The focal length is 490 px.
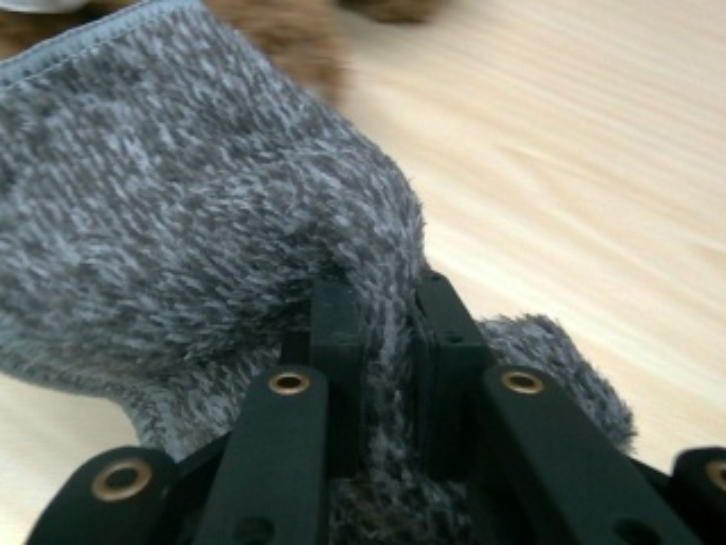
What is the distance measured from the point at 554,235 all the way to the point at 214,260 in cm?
14.8

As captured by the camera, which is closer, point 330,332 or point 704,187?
point 330,332

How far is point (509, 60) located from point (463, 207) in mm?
101

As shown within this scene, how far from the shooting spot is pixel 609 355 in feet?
0.573

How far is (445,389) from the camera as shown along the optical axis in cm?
7.7

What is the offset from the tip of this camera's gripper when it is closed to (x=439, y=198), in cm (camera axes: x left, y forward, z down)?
(-2.8, 8.6, -3.6)

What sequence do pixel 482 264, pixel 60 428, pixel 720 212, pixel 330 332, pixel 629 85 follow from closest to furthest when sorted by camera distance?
pixel 330 332 < pixel 60 428 < pixel 482 264 < pixel 720 212 < pixel 629 85

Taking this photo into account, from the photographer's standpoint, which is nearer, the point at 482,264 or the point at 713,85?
the point at 482,264

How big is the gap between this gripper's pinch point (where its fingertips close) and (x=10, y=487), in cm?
10.9

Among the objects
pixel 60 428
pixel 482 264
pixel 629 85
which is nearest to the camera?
pixel 60 428

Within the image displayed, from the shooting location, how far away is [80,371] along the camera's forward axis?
0.093m

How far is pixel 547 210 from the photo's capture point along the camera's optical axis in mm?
204

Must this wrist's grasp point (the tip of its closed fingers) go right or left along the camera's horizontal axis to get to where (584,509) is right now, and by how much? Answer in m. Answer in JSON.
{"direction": "right", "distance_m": 0.019}

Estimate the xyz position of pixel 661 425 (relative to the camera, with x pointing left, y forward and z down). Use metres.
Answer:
(-0.096, 0.165, 0.050)

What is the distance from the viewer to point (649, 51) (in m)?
0.271

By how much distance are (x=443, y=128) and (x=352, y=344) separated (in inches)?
6.56

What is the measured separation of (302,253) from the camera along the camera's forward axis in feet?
0.315

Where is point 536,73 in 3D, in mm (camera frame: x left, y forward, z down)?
(-85, 248, -98)

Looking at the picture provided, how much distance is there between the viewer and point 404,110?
0.221 m

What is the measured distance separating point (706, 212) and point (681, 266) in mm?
36

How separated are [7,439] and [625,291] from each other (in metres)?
0.208

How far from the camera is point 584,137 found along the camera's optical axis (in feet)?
0.752

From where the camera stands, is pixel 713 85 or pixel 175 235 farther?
pixel 713 85

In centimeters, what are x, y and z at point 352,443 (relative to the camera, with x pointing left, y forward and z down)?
(0.2, 7.6, 2.6)

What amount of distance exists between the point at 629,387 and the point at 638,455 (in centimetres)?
2.2

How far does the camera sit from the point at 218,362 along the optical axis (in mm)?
101

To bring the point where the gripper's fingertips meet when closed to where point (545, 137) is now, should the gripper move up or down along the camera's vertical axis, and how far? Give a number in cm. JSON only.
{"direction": "up", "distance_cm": 6.7}
